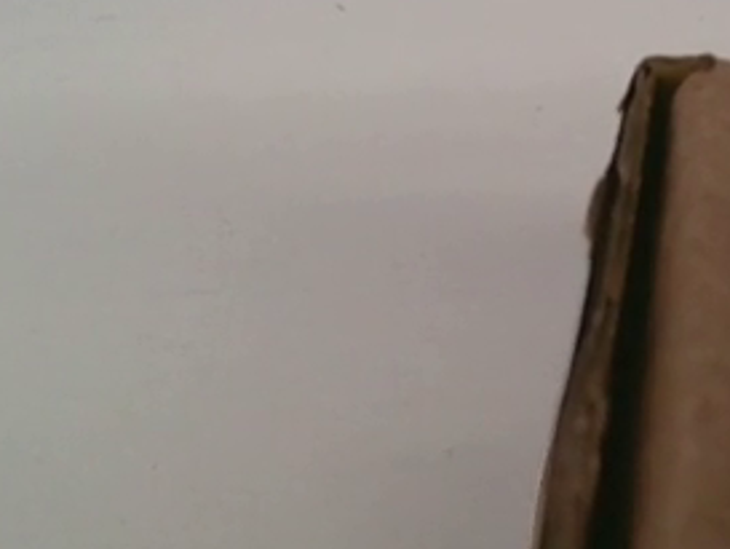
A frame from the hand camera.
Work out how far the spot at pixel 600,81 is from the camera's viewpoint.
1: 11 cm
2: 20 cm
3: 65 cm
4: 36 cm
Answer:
2: 20 cm
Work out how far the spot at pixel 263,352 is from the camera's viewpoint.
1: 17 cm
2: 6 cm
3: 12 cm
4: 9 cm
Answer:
1: 17 cm
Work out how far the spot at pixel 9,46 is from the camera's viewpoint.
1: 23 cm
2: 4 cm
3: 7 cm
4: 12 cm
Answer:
1: 23 cm
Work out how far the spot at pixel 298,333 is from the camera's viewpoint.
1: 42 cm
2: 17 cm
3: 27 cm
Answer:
2: 17 cm
